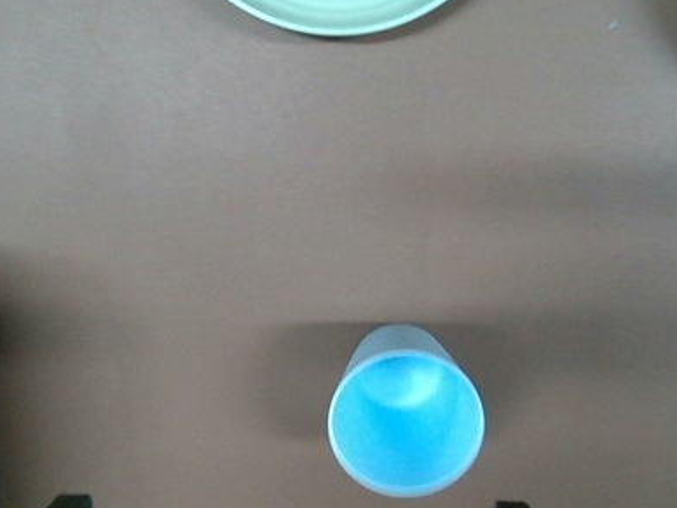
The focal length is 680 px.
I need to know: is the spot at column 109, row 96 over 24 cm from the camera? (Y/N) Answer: Y
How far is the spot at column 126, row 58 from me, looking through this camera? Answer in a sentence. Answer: The image puts the spot at column 126, row 58 at a depth of 38.5 cm.
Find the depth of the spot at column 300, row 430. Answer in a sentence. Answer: Seen from the camera, the spot at column 300, row 430 lies at a depth of 42.4 cm.
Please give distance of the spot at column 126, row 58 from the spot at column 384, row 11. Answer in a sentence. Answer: The direct distance between the spot at column 126, row 58 and the spot at column 384, row 11 works out to 14.7 cm.
